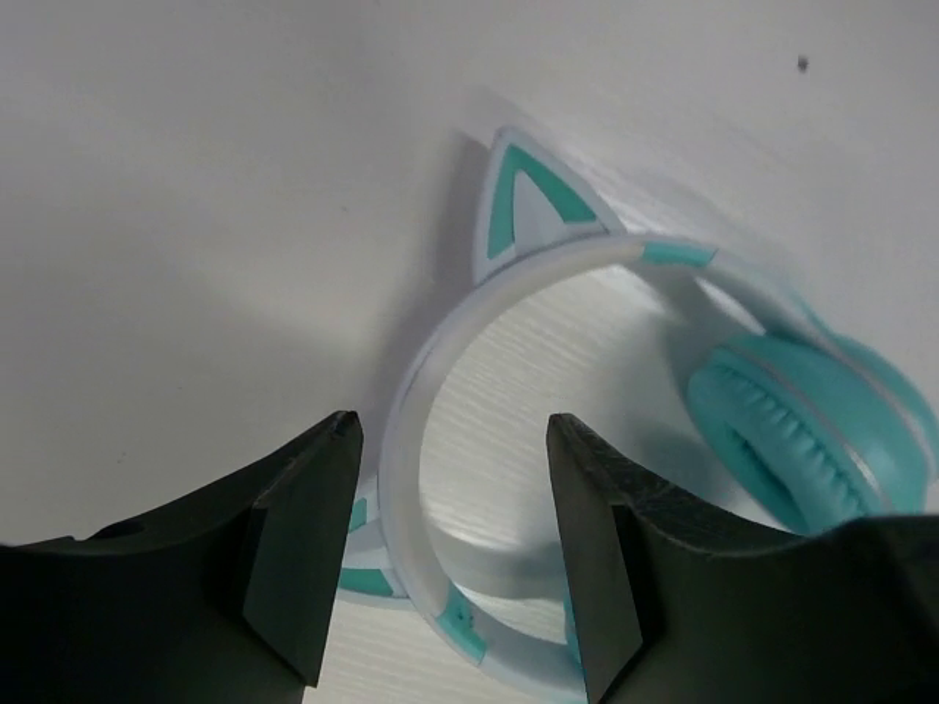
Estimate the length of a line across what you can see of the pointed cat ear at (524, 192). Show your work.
Actual size ≈ 4.0 cm
Edges: (500, 130), (545, 246)
Size in pixels = √((545 − 500)² + (246 − 130)²) = 124 px
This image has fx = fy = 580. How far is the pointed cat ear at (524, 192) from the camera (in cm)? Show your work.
Depth = focal length × actual size / size in pixels = 580 × 4.0 / 124 = 18.7 cm
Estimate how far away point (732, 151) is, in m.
0.220
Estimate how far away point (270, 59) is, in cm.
18.5
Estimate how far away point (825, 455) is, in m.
0.172
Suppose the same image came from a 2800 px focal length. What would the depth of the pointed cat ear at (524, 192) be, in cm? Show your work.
Depth = focal length × actual size / size in pixels = 2800 × 4.0 / 124 = 90.3 cm
